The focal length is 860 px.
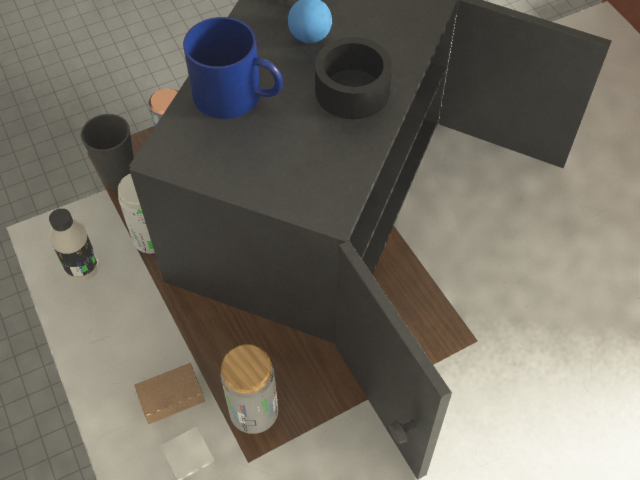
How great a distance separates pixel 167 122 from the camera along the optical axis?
1098 millimetres

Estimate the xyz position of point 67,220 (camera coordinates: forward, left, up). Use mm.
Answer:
(1183, 346, 27)

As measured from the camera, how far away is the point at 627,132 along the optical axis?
1438 mm

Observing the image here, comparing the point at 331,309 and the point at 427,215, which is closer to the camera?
the point at 331,309

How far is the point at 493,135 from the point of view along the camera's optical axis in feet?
4.613

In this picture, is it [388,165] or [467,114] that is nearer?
[388,165]

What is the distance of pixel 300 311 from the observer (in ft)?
3.893

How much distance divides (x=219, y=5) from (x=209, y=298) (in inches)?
70.06

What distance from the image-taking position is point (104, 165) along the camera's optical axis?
4.298 ft

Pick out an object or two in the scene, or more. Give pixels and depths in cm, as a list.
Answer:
- tile (187, 453): 113.1 cm
- box (169, 393): 115.4 cm

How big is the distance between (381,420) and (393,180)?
1.083 ft

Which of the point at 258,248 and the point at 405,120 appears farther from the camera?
the point at 405,120

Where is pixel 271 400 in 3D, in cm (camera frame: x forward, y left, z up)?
(109.3, 6.1, -20.3)

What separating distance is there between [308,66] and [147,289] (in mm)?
408

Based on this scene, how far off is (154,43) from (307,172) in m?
1.829

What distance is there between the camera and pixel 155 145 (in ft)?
3.534

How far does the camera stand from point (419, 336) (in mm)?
1232

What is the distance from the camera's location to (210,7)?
2815 mm
